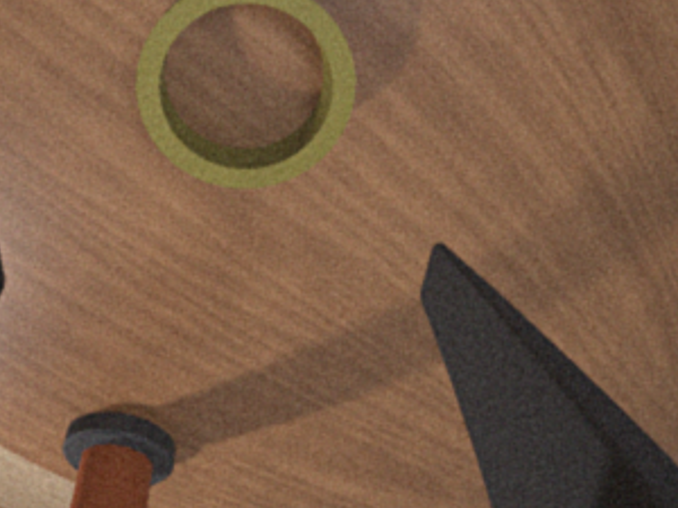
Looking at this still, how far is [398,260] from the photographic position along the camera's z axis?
310mm

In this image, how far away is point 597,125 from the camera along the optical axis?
0.937 feet

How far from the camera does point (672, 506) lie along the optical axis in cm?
5.3

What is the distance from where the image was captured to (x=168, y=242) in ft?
0.90

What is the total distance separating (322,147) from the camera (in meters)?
0.23

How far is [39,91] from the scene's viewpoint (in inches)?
8.27

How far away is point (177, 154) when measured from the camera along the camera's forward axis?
0.721ft

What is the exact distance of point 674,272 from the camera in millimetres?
387
